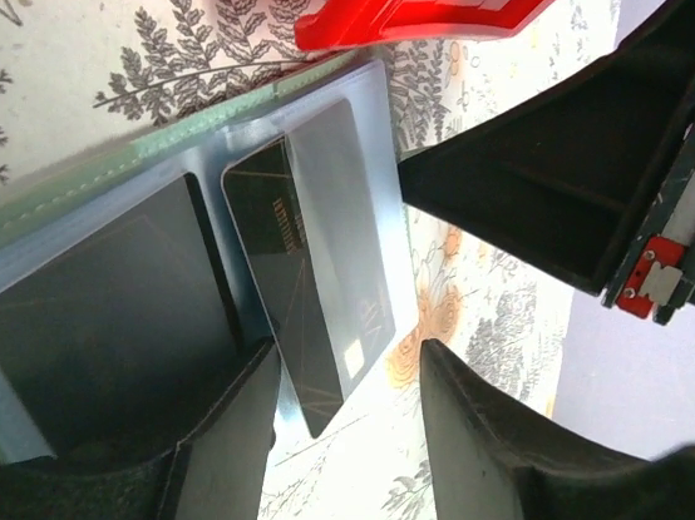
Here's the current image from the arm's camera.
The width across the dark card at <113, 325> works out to two inches.
